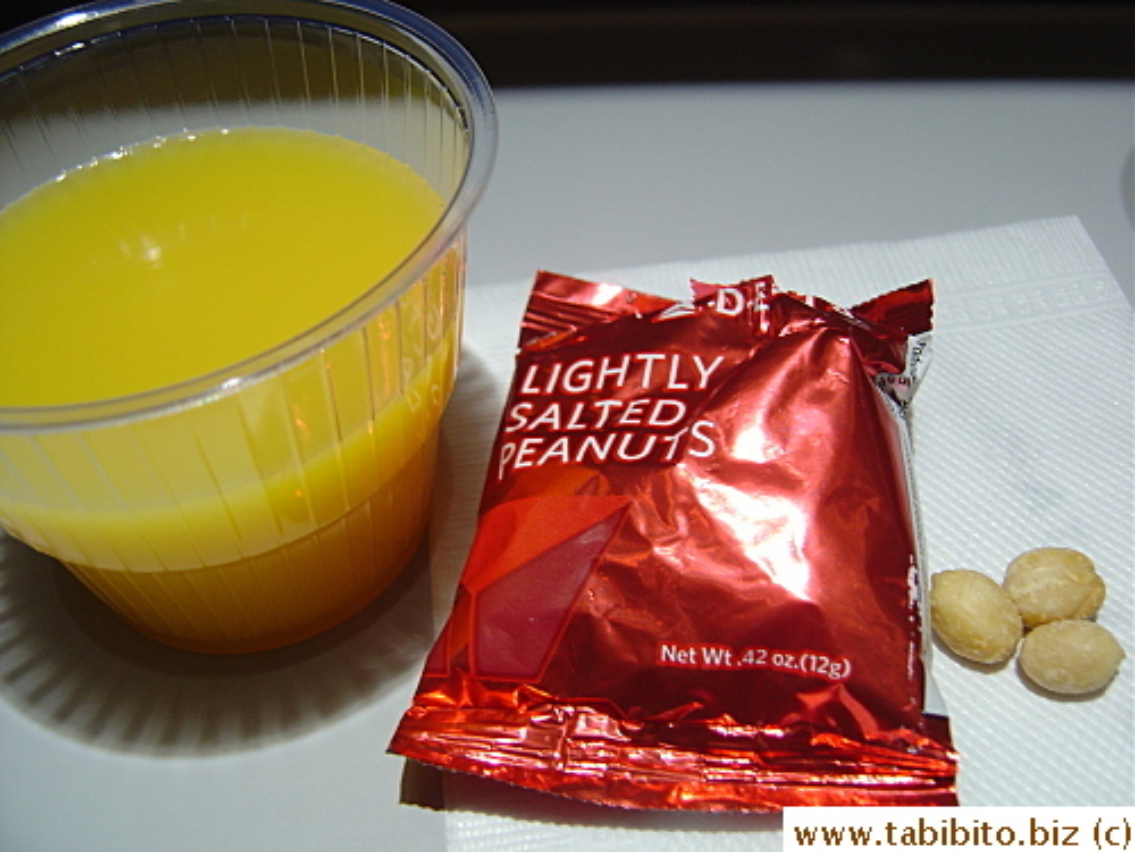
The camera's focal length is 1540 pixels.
Planning a pinch grasp: is the red foil packet at (x=695, y=560) narrower than the 150 mm finger gap?
Answer: yes
From where this photo was taken, how far away is the red foil packet at (x=695, y=560)?
Answer: 199 mm
